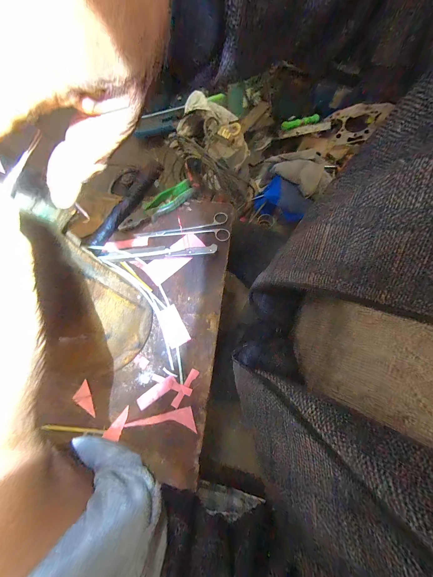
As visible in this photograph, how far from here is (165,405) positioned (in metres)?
0.409

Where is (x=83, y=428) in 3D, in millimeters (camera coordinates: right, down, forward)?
(-239, 253, 405)

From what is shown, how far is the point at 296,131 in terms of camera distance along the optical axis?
1.081 metres

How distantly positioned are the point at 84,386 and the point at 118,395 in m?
0.070

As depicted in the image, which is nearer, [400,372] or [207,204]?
[400,372]

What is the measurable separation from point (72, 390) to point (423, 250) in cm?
53.8

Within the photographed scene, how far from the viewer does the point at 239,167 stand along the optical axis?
2.986 feet

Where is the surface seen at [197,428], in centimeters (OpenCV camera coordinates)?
(-3.3, 24.7, 39.8)

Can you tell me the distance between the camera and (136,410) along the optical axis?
1.337ft

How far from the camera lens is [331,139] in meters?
1.108

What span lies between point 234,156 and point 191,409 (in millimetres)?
882

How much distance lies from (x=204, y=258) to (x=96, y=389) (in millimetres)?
334

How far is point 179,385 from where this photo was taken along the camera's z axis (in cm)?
41.9

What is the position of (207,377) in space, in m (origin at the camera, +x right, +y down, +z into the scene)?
(-0.016, 0.167, 0.422)

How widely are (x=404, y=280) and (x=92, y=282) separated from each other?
299 millimetres

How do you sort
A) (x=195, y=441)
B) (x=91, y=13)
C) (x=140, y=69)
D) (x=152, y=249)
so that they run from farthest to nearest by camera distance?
(x=152, y=249) → (x=195, y=441) → (x=140, y=69) → (x=91, y=13)

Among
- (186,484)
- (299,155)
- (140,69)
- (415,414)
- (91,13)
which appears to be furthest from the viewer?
(299,155)

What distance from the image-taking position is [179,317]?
454 millimetres

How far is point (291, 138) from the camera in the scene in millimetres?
1102

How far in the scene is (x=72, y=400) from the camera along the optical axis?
1.380ft

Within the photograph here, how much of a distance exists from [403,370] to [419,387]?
14 millimetres

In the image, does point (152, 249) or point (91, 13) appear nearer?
point (91, 13)

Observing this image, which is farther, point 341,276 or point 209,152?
point 209,152
